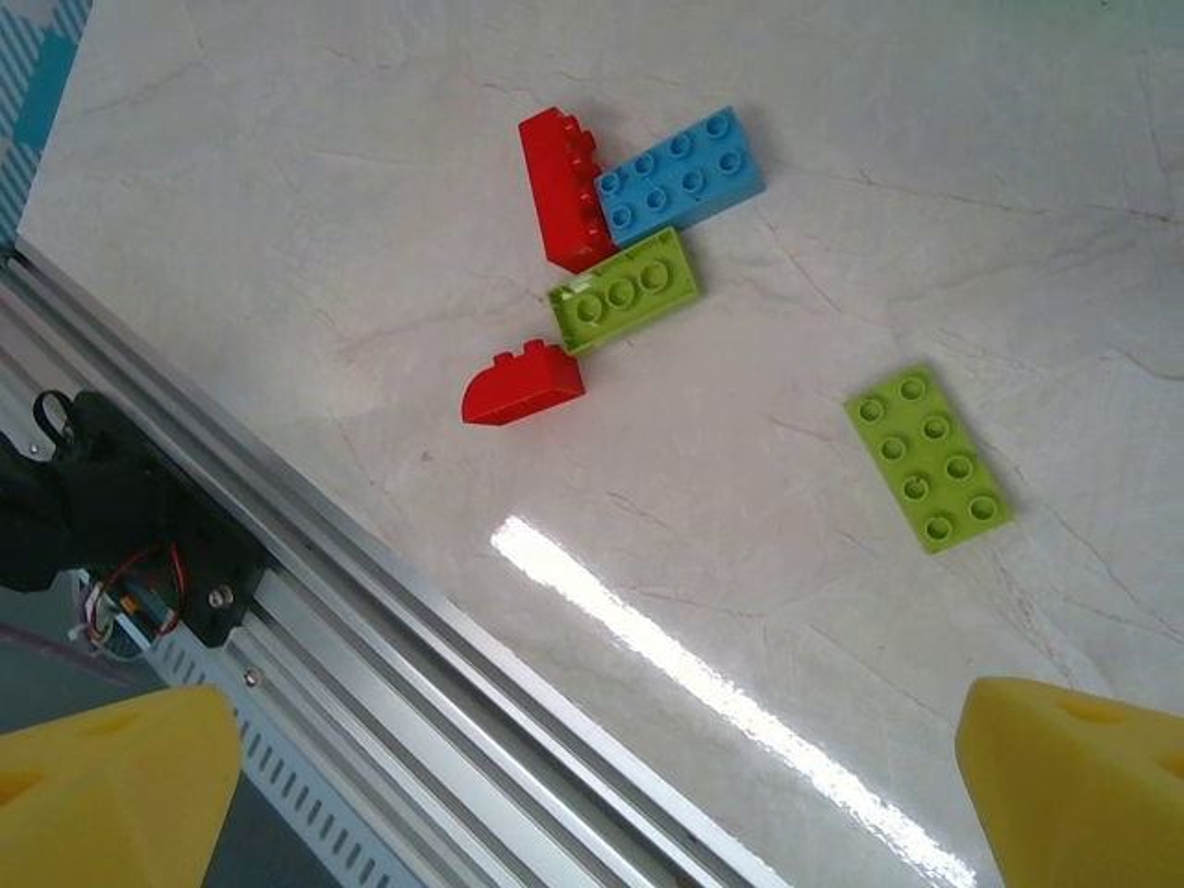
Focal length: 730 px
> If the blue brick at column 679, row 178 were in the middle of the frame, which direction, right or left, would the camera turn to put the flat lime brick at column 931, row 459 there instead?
right
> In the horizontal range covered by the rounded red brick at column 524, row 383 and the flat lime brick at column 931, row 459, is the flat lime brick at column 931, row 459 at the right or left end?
right
